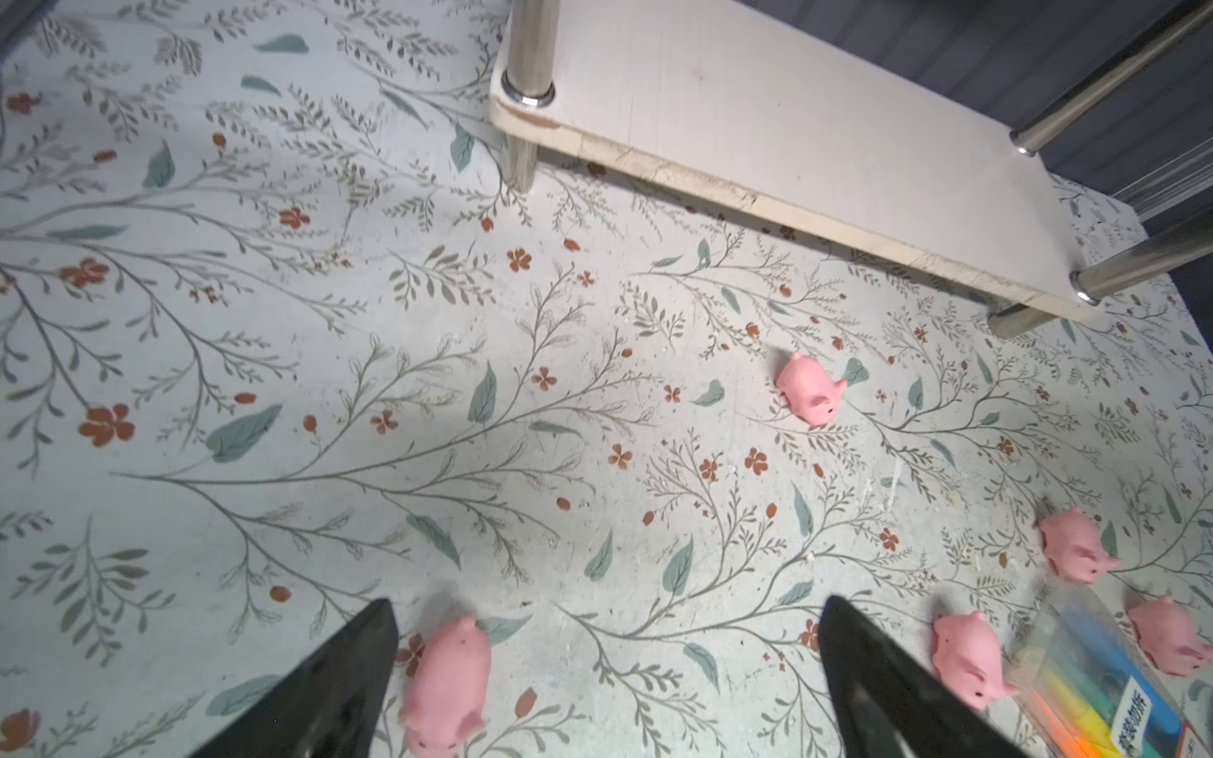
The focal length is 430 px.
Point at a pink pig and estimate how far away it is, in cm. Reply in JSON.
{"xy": [444, 701], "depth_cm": 16.7}
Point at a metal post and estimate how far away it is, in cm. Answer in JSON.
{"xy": [1093, 88], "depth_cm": 36.1}
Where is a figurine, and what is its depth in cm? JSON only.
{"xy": [1076, 554], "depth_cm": 30.2}
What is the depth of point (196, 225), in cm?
22.8
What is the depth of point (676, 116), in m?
0.27
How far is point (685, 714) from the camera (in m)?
0.21
